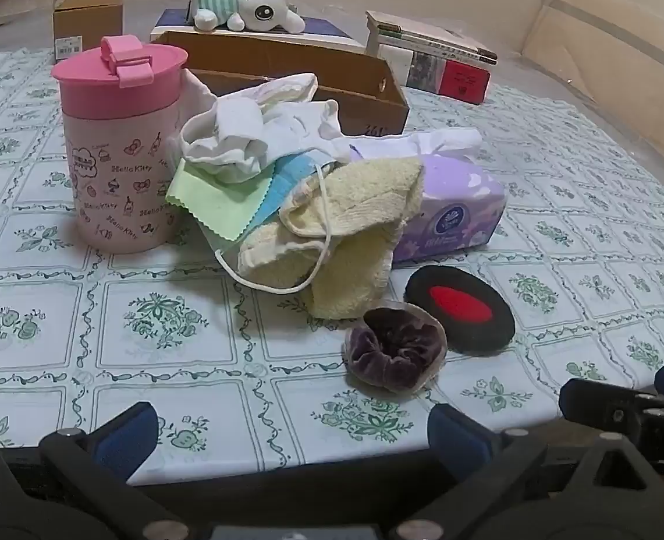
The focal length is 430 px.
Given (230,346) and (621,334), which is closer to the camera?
(230,346)

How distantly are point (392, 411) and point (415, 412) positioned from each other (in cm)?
1.4

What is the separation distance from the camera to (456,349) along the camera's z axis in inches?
11.17

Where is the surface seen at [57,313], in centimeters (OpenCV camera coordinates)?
(-16.9, 2.4, 23.0)

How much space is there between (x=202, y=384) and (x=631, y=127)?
157.9 centimetres

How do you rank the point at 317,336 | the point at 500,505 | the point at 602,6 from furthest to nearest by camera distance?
the point at 602,6, the point at 317,336, the point at 500,505

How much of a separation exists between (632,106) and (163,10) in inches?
59.60

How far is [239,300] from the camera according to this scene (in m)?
0.273

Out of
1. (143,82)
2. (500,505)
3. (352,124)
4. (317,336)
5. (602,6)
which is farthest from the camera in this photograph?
(602,6)

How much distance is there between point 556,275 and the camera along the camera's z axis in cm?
38.0

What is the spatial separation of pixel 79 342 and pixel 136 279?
6.2 cm

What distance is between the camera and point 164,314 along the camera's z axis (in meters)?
0.251

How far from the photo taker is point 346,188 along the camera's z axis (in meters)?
0.251

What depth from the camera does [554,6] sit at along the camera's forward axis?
1434 millimetres

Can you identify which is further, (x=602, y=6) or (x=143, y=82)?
(x=602, y=6)

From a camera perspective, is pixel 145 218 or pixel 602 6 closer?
pixel 145 218

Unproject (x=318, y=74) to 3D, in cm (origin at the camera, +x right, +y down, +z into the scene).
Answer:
(-1.6, -29.0, 60.1)

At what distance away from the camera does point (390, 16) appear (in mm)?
765

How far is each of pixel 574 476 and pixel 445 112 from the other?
660 millimetres

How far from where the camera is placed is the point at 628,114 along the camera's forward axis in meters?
1.199

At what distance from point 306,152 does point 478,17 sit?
5.505 feet

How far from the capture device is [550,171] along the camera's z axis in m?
0.583

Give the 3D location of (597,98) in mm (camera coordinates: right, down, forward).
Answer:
(1006, -655, 1319)
